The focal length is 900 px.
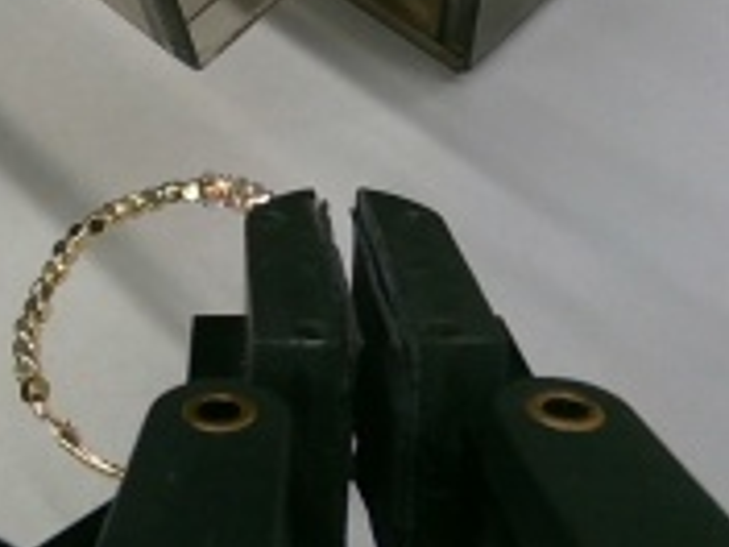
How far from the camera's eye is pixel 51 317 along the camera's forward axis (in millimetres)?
178

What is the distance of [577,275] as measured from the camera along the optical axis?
181 millimetres

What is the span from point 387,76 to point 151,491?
155mm

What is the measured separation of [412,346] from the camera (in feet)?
0.252

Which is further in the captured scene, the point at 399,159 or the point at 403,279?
the point at 399,159

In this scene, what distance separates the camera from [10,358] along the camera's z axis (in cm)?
17.4

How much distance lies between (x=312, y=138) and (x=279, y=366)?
0.407 ft

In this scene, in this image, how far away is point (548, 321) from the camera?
17.7 cm

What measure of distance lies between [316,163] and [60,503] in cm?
8.5

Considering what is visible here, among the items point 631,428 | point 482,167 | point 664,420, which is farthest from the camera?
point 482,167

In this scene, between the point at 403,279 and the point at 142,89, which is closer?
the point at 403,279

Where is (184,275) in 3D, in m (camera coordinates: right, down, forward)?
(-0.037, 0.000, 0.182)

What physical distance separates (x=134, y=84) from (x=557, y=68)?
0.313ft

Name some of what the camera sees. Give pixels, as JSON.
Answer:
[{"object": "thin gold beaded bracelet", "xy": [55, 292]}]

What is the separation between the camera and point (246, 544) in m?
0.057

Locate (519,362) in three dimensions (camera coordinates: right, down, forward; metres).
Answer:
(0.013, 0.008, 0.083)

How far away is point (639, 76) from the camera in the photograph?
7.91 inches

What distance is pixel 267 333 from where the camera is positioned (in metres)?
0.078
